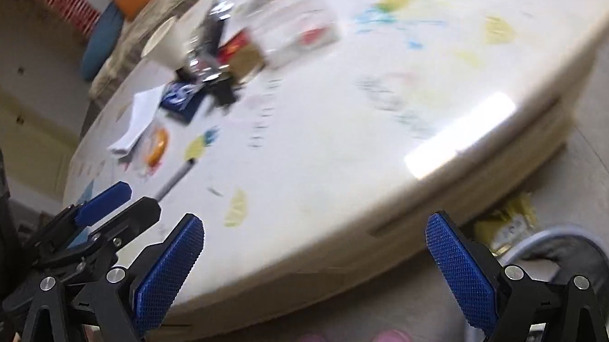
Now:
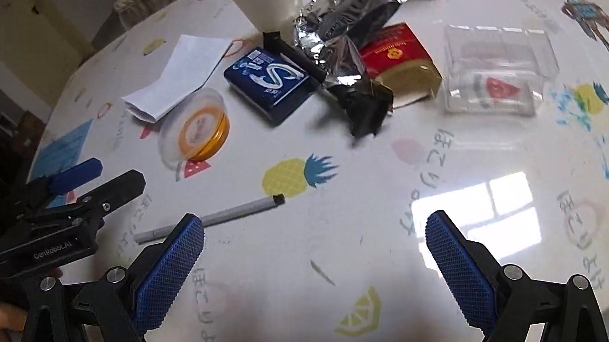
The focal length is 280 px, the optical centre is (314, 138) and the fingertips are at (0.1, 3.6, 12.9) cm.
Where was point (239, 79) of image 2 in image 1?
[167, 105]
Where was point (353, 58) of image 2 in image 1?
[212, 63]
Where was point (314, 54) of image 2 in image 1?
[196, 72]
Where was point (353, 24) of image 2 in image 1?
[210, 43]
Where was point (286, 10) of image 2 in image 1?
[180, 52]
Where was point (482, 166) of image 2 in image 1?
[298, 90]
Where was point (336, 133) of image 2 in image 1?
[217, 110]
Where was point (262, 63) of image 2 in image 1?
[176, 90]
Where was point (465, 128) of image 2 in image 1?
[288, 71]
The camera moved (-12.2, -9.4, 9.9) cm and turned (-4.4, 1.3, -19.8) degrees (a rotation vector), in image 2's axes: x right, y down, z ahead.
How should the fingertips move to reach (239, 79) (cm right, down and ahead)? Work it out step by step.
Same point in image 1: (167, 105)
Lens distortion: too large to triangulate
Depth ≈ 26.5 cm
Right of the camera ≈ -7.4 cm
Down from the camera ≈ -5.8 cm
Offset = (right, down, depth) - fingertips = (-7.4, -5.8, 26.5) - (0.1, 3.6, 12.9) = (-7.5, -9.4, 13.6) cm
Between the fingers? no
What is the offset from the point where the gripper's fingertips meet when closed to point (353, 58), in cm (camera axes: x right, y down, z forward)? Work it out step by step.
Same point in image 1: (212, 63)
Lens distortion: too large to triangulate
Depth ≈ 21.0 cm
Right of the camera ≈ 3.0 cm
Down from the camera ≈ -6.2 cm
Offset = (right, down, depth) - fingertips = (3.0, -6.2, 21.0) - (0.1, 3.6, 12.9) = (2.9, -9.8, 8.1) cm
Between the fingers? no
